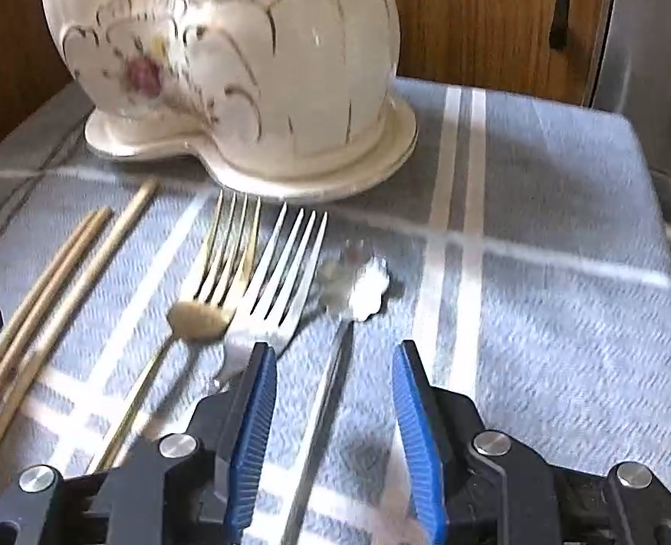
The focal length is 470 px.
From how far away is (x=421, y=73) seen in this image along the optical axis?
38.1cm

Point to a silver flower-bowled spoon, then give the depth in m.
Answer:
[360, 285], 0.177 m

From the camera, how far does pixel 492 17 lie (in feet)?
1.020

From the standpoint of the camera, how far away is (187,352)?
16.4 cm

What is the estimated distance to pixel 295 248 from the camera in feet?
0.627

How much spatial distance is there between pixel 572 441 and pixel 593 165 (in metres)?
0.146

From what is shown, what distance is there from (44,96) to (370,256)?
41.5 centimetres

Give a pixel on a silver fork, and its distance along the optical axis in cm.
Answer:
(291, 254), 18.9 cm

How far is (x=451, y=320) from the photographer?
16.4 centimetres

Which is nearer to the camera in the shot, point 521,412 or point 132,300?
point 521,412

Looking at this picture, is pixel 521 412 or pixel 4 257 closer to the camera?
pixel 521 412

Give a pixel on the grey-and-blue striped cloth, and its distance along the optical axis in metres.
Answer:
(528, 277), 0.172 metres

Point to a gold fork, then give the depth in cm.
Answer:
[201,323], 17.1 cm

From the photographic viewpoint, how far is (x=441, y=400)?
9.6 centimetres

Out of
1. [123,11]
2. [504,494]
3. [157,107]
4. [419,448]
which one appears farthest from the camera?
[157,107]

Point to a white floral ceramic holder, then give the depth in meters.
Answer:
[245,47], 0.137 meters

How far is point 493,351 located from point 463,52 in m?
0.287

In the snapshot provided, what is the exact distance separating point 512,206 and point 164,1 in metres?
0.167

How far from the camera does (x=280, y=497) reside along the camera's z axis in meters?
0.129

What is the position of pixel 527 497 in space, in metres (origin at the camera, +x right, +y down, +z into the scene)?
(0.030, 0.036, 0.064)

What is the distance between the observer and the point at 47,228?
0.214 meters

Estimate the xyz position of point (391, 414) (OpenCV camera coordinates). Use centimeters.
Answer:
(1.8, 4.5, 14.4)
